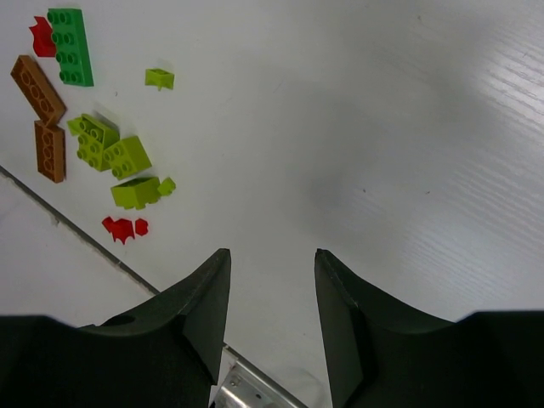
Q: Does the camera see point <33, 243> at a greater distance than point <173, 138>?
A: yep
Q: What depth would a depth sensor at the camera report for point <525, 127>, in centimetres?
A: Point <525, 127> is at a depth of 18.3 centimeters.
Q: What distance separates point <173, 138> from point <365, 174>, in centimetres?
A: Measured point to point, point <173, 138> and point <365, 174> are 17.0 centimeters apart.
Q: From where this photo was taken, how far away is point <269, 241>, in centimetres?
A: Measured from the camera, point <269, 241> is 28.9 centimeters away.
